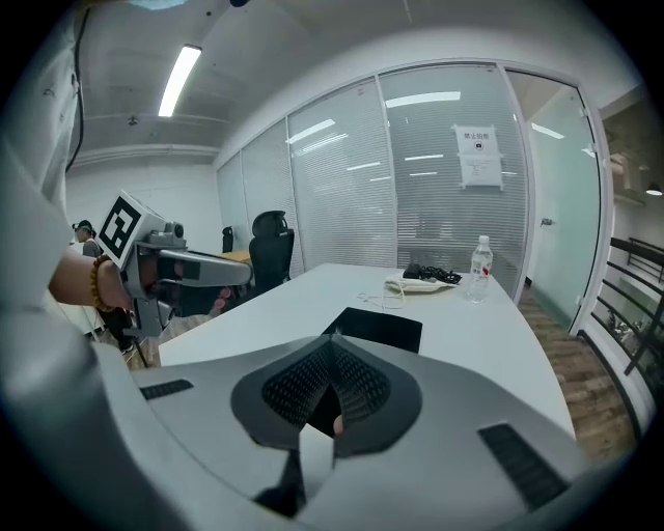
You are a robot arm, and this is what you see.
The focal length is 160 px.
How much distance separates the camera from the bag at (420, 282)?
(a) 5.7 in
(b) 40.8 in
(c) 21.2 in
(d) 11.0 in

c

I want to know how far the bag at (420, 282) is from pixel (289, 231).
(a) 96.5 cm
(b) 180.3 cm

a

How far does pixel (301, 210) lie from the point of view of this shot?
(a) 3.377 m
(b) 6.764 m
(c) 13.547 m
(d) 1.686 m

d

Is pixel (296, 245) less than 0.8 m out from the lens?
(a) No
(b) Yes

a

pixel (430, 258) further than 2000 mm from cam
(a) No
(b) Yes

a

